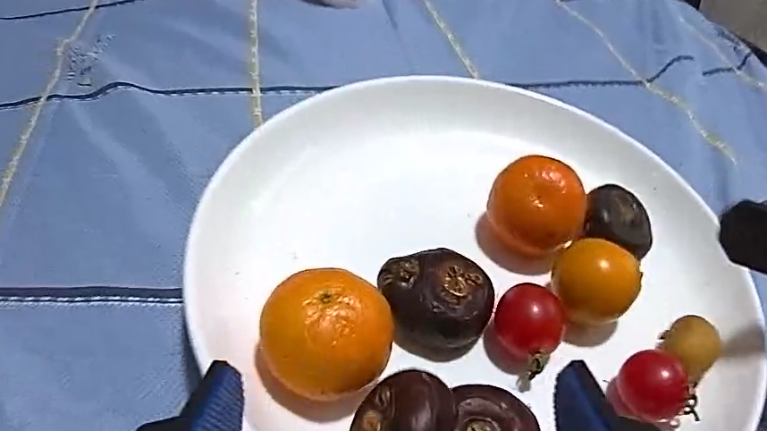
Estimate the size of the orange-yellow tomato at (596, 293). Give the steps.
Real size ≈ 3.6 cm
Edges: (596, 238), (596, 325)
Size in the image = 325 - 238 = 87 px
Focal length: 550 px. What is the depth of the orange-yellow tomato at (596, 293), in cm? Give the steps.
Depth = focal length · real size / size in the image = 550 · 3.6 / 87 = 22.8 cm
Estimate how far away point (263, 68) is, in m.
0.362
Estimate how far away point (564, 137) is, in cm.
30.3
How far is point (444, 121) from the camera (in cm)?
30.3
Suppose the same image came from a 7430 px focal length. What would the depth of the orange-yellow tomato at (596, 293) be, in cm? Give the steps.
Depth = focal length · real size / size in the image = 7430 · 3.6 / 87 = 307.4 cm
